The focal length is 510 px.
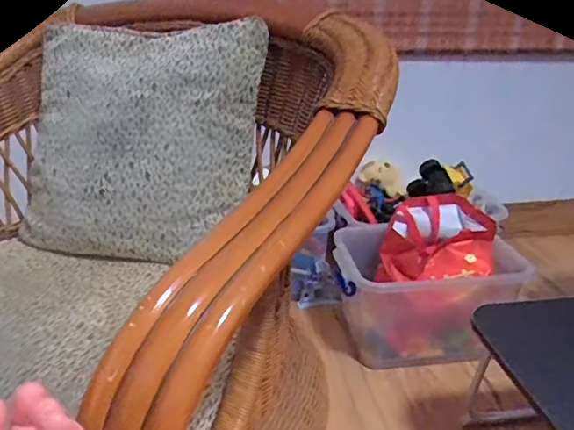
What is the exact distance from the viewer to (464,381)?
124.7 centimetres

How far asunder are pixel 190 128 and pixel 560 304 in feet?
2.455

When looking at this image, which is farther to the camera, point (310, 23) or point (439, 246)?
point (439, 246)

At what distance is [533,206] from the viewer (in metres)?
2.077

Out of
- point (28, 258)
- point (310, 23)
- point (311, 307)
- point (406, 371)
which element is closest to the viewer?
point (310, 23)

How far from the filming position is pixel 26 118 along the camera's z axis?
3.175 ft

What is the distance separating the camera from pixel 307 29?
2.576 ft

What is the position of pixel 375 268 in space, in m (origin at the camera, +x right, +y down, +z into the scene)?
(0.223, 0.134, 1.290)

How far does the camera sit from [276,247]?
1.522ft

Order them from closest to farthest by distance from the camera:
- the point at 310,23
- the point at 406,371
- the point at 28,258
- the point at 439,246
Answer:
1. the point at 310,23
2. the point at 28,258
3. the point at 406,371
4. the point at 439,246

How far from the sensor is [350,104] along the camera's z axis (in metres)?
0.633

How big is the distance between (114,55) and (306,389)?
647mm

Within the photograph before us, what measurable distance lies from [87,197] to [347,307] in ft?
2.913

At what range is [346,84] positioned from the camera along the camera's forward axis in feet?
2.143

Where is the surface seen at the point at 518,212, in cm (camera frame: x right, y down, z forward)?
(93.0, -0.9, 205.0)

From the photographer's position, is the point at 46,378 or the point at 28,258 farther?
the point at 28,258

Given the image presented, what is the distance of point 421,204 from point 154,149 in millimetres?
842

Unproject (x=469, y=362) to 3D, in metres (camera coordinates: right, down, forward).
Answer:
(0.461, 0.372, 1.283)

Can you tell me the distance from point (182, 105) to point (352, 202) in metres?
0.861

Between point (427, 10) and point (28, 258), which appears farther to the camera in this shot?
point (427, 10)

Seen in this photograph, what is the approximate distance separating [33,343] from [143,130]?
346 mm

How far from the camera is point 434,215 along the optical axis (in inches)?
54.76

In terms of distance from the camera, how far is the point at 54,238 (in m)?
0.868
